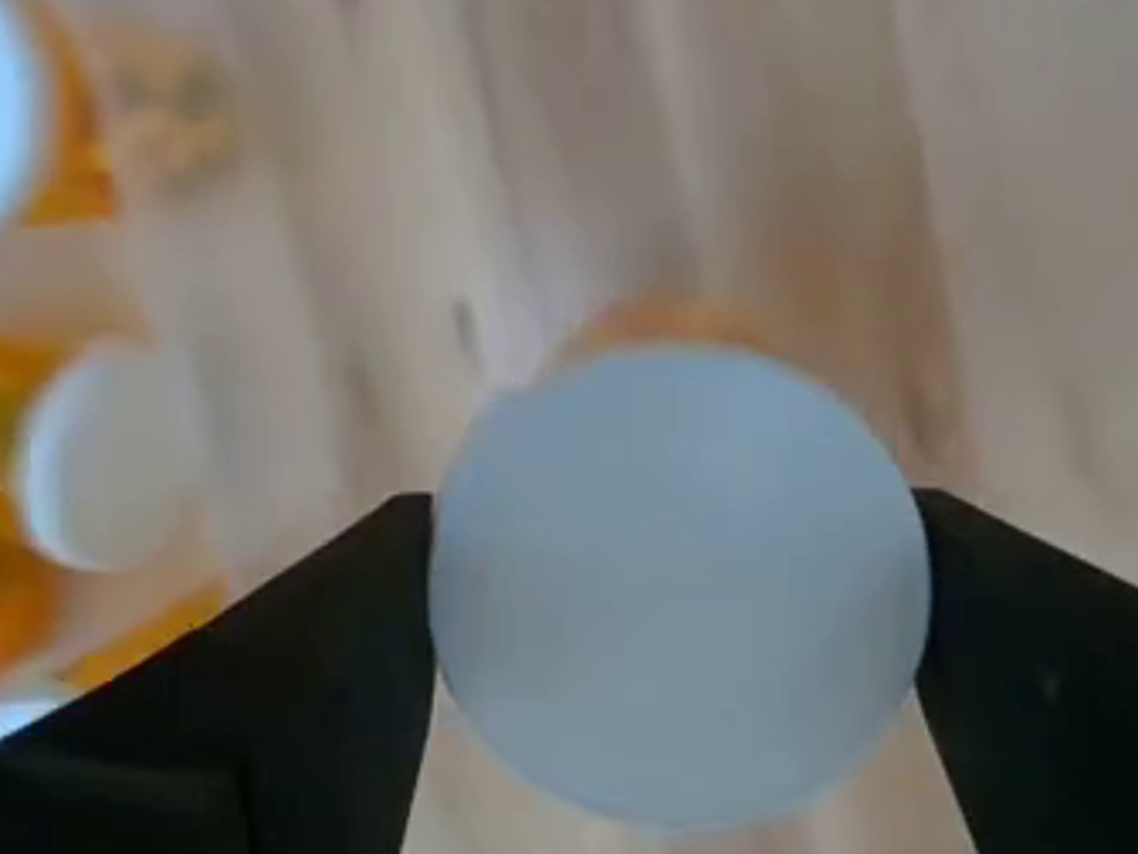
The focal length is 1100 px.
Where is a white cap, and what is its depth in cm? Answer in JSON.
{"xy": [682, 577], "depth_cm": 10.0}
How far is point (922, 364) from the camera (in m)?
0.205
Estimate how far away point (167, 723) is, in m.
0.064
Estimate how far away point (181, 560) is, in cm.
25.0
